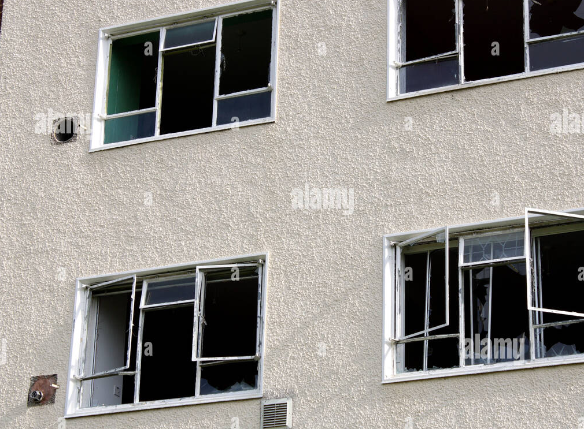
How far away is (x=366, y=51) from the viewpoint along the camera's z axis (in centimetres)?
1324

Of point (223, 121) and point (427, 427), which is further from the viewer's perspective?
point (223, 121)

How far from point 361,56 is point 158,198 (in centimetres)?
255

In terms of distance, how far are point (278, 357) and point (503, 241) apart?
2.39 metres

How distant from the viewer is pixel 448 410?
11432 mm

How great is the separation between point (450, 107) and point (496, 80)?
1.68 ft

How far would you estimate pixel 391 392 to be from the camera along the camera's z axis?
11.7 metres

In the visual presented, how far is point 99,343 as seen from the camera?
13.4 metres

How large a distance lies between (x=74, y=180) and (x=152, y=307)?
1809mm

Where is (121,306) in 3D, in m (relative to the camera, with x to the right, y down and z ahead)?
(-1.78, 0.97, 13.62)

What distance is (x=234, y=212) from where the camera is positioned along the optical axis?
13088mm

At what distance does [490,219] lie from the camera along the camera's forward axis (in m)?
12.0

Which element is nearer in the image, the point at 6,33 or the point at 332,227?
the point at 332,227

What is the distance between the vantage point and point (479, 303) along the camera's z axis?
469 inches

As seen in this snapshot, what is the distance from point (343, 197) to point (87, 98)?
3.45 metres

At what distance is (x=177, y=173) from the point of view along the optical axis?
13536mm

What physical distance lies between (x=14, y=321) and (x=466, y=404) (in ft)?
16.3

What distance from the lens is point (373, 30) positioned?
13.3m

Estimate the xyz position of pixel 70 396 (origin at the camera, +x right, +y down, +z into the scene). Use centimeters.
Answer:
(-221, 182, 1302)

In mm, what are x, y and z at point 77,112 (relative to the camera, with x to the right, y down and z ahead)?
(-2354, -1118, 14359)
